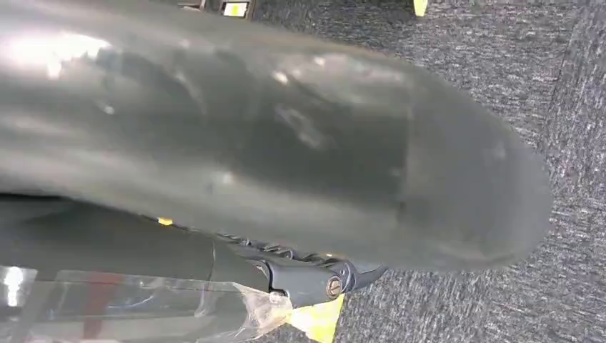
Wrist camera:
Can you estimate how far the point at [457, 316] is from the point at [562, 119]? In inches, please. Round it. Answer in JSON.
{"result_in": 18}
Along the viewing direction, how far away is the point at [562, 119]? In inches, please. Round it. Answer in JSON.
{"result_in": 24}
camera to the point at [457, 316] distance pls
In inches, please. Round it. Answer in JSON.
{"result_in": 26}
